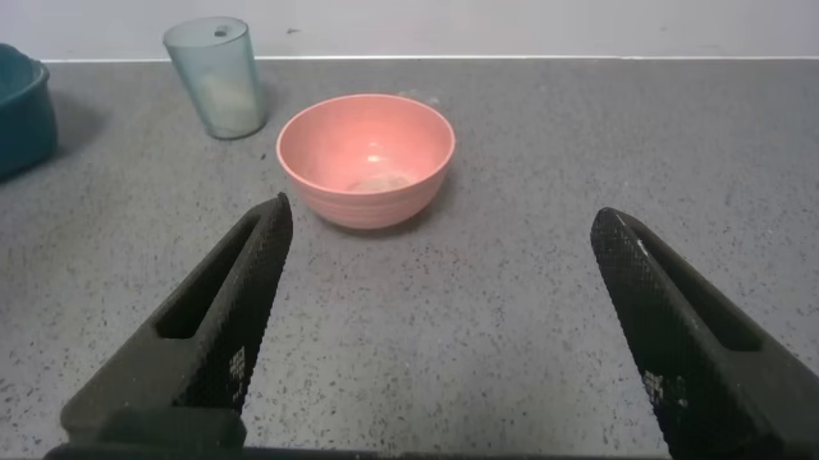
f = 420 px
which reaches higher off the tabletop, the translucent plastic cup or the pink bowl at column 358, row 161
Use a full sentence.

The one that's taller is the translucent plastic cup.

